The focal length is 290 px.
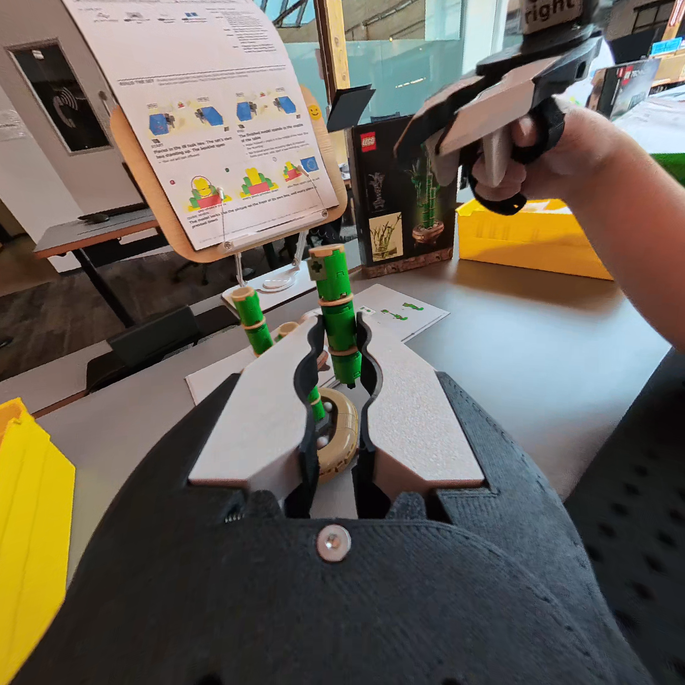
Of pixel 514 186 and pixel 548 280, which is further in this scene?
pixel 548 280

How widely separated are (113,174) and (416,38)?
4.728 meters

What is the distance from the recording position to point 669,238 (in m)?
0.237

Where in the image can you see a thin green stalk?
(316, 406)

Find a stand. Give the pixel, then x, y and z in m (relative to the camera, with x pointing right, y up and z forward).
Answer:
(137, 166), at (-0.297, 0.256, 0.417)

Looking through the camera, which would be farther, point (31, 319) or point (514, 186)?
point (31, 319)

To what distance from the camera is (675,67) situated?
420.2 cm

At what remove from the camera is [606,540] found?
0.629 ft

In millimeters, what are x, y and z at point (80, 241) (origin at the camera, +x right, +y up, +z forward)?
(-1134, 436, 1242)

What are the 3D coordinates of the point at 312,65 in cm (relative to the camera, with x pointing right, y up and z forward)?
(-37.2, 345.2, 358.5)

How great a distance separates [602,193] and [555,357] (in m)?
0.188

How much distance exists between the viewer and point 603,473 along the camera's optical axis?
22.7cm

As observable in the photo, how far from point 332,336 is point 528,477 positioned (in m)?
0.098

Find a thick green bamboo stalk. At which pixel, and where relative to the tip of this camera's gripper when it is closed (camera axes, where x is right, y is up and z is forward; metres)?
(333, 297), offset (-0.003, 0.007, -0.019)

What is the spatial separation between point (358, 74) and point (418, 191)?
16.281ft

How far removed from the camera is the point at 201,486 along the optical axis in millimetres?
64

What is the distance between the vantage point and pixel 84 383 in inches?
18.24

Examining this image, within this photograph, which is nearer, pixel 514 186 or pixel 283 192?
pixel 514 186

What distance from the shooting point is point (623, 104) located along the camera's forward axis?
0.908 metres

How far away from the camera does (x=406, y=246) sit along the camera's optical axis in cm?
58.6
